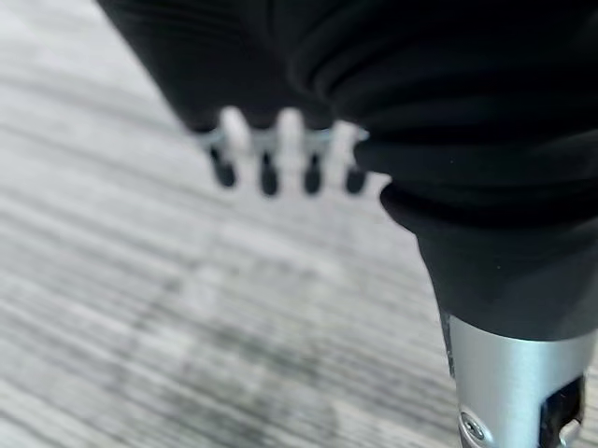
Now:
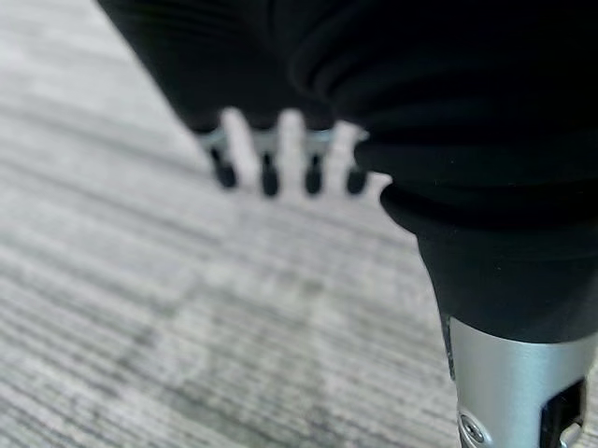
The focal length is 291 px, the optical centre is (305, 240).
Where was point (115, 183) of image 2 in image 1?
[132, 152]
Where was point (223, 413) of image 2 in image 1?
[244, 345]
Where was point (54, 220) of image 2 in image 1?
[80, 187]
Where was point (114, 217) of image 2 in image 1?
[135, 183]
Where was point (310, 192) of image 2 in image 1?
on the gripper
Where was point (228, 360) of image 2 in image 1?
[246, 305]
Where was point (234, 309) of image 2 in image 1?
[249, 263]
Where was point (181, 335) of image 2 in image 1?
[205, 285]
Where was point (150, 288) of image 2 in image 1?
[174, 246]
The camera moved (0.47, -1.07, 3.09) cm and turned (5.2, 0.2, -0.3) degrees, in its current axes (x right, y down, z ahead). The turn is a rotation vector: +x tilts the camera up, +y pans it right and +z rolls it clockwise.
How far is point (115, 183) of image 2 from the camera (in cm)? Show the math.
In image 1: (132, 152)
Lens distortion: small
With the camera's turn undone = (132, 152) rotated by (-5.2, -0.2, 0.3) degrees = (135, 179)
Parallax in x = 135 - 115 = 20 px
Pixels from centre = 135 - 305 = -170 px
Depth = (focal length * move right - pixels from centre * move ahead) / parallax = (291 * 0.47 - (-170) * 3.09) / 20 = (136.77 - (-525.3)) / 20 = 662.07 / 20 = 33.1 cm
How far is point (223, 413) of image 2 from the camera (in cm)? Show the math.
In image 1: (244, 345)
Lens distortion: small
With the camera's turn undone = (244, 345) rotated by (-5.2, -0.2, 0.3) degrees = (240, 376)
Parallax in y = 376 - 413 = -37 px
Pixels from centre = 376 - 240 = 136 px
Depth = (focal length * move down - pixels from centre * move ahead) / parallax = (291 * (-1.07) - 136 * 3.09) / (-37) = (-311.37 - 420.24) / (-37) = -731.61 / (-37) = 19.8 cm
